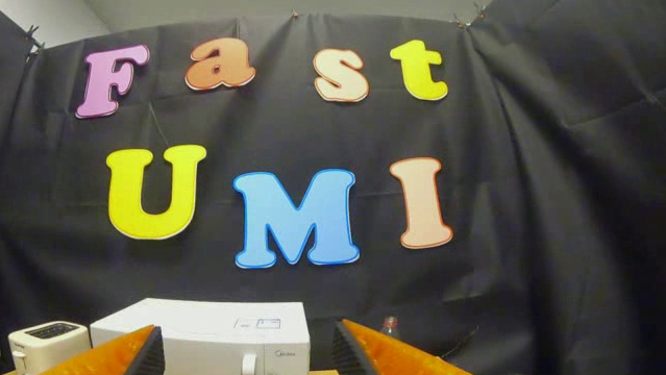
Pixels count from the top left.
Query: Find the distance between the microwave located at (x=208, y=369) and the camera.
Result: 18in
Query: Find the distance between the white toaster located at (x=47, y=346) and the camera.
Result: 16in
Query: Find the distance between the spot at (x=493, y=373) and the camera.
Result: 32in
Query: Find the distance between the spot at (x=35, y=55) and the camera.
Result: 34in
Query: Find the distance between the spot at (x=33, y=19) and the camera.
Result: 52in
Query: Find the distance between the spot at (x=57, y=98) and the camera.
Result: 33in
